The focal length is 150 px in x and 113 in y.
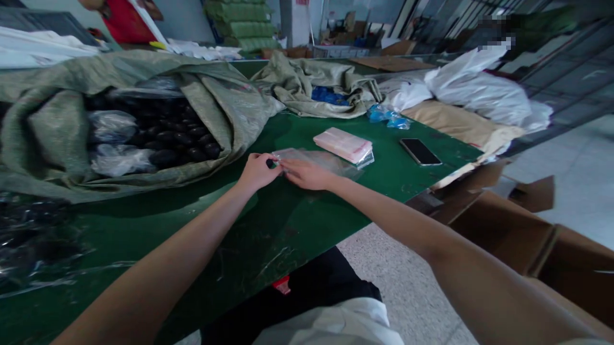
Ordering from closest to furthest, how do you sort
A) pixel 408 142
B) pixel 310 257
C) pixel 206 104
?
pixel 310 257 < pixel 206 104 < pixel 408 142

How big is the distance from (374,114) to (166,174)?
78.2 cm

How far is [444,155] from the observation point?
536mm

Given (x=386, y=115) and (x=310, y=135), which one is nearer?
(x=310, y=135)

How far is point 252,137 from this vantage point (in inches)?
18.91

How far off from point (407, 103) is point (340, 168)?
0.862 m

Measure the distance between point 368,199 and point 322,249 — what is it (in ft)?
0.518

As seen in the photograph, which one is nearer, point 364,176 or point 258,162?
point 258,162

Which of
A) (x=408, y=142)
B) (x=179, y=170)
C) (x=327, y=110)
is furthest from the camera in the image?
(x=327, y=110)

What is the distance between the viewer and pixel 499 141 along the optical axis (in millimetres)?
833

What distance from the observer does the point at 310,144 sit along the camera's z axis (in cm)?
52.8

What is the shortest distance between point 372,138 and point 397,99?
22.54 inches

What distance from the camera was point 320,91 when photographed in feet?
2.512

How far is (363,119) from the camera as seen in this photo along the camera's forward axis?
68.2 cm

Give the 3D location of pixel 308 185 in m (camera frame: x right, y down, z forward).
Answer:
(-0.006, 0.033, 0.332)

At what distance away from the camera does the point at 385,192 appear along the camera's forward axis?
1.306 feet

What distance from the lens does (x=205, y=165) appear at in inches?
14.02

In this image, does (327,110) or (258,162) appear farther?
(327,110)

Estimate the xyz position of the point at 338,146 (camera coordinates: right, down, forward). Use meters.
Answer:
(0.080, -0.112, 0.449)

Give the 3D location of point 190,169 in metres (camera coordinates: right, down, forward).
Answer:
(-0.275, -0.014, 0.339)

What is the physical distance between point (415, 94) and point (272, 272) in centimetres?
126.2

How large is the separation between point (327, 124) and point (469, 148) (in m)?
0.573

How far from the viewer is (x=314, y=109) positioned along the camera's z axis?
24.24 inches
